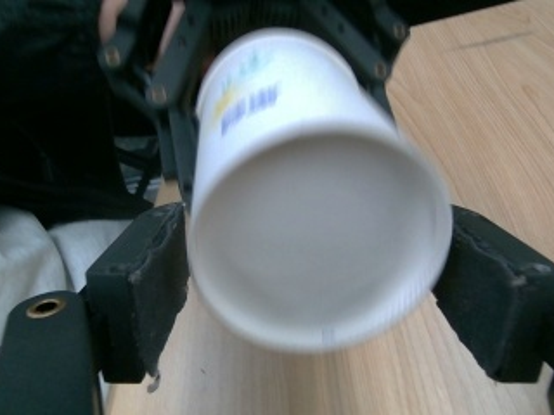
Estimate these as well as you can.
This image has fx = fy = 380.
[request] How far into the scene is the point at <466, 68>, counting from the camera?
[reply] 36.6 centimetres.
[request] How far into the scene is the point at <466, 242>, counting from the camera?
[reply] 7.8 centimetres.
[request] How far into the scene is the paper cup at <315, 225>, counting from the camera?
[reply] 8.6 centimetres.
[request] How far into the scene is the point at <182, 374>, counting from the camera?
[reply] 23.1 centimetres.
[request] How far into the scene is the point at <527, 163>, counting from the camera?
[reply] 27.6 centimetres.
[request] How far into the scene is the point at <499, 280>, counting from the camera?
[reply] 6.9 centimetres.
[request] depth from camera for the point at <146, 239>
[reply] 7.8 centimetres.
